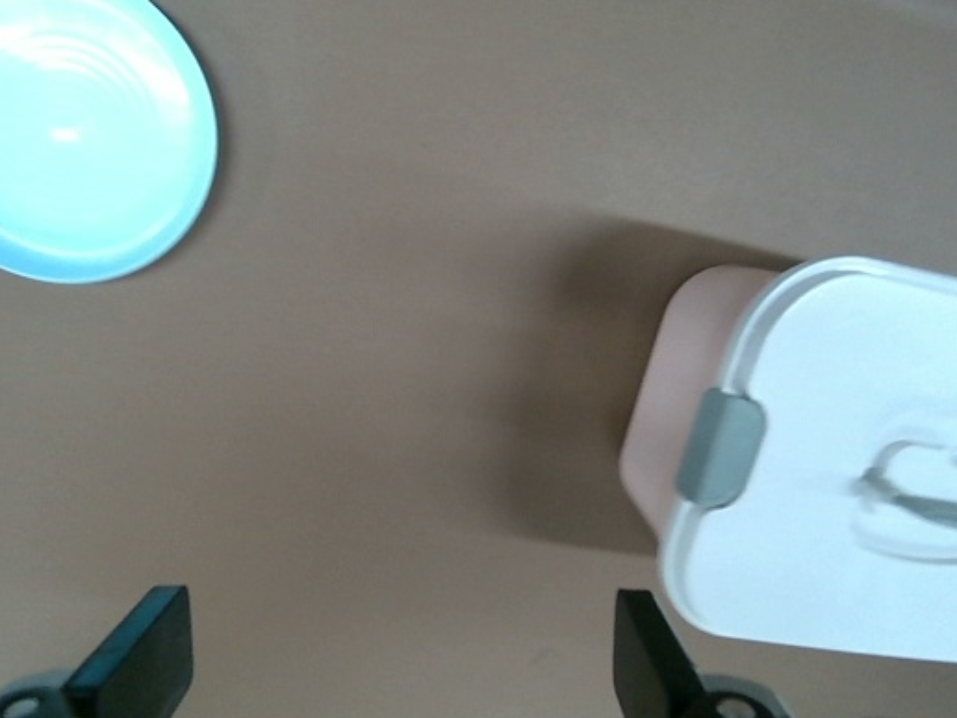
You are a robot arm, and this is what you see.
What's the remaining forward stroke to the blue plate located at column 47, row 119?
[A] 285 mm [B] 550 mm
A
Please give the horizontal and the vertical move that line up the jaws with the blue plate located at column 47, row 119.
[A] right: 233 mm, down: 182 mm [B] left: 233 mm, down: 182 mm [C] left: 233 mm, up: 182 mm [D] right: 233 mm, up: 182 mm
C
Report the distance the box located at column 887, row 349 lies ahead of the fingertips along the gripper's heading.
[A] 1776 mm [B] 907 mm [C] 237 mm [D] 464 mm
C
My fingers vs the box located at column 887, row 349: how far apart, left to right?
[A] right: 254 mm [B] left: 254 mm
A
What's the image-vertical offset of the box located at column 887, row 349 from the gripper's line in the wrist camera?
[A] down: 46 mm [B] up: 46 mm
B
